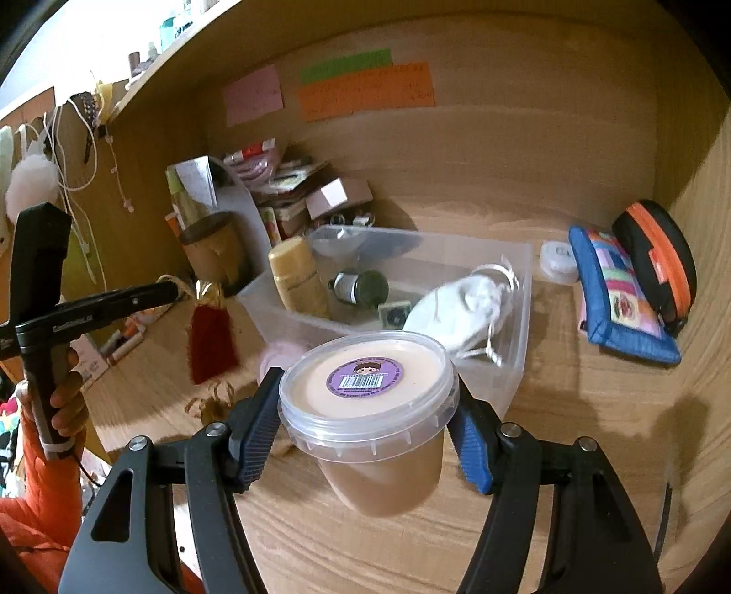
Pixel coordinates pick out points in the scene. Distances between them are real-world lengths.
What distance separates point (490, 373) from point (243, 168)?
427 mm

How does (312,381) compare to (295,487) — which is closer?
(312,381)

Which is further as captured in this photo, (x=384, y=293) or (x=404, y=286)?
(x=404, y=286)

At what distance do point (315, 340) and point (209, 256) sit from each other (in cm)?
23.7

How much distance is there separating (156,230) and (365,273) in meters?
0.428

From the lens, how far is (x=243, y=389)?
0.271 metres

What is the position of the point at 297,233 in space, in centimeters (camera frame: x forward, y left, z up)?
(41.4, 9.7, 10.9)

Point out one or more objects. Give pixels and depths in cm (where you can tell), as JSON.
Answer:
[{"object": "red pouch", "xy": [209, 338]}, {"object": "dark bottle", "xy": [362, 285], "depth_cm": 28.6}, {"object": "blue pouch", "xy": [611, 296]}, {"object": "clear plastic bin", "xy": [519, 292]}]

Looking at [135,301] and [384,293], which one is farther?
[384,293]

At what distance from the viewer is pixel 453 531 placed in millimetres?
138

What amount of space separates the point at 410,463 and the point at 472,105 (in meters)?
0.379

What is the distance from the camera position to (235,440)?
2.77 inches

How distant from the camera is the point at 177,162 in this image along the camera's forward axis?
427mm

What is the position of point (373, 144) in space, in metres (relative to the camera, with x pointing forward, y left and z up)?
(0.367, -0.018, 0.234)

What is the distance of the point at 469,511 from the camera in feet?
0.481

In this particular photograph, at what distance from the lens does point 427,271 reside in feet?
1.088

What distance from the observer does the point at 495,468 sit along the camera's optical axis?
0.203 feet

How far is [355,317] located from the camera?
0.324 m
